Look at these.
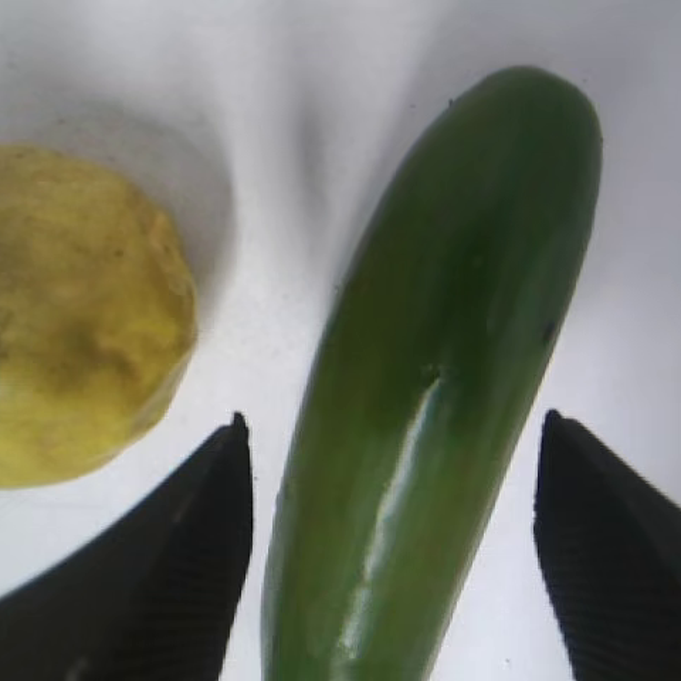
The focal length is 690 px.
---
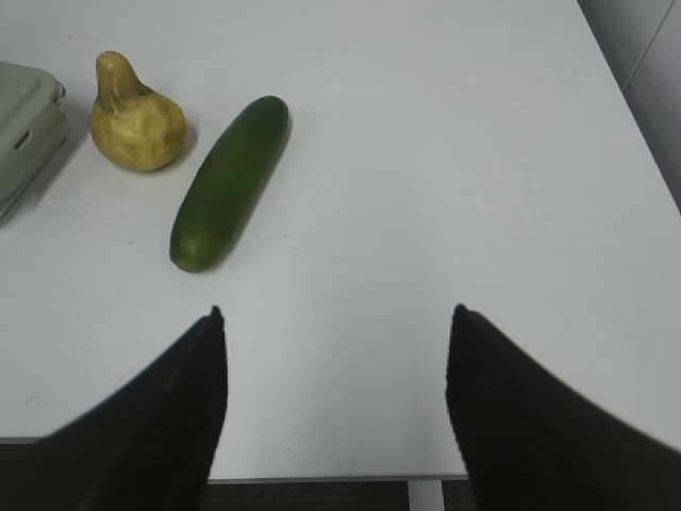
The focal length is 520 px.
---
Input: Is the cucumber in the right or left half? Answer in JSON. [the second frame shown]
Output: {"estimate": "left"}
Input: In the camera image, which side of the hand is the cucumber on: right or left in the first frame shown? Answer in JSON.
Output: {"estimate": "right"}
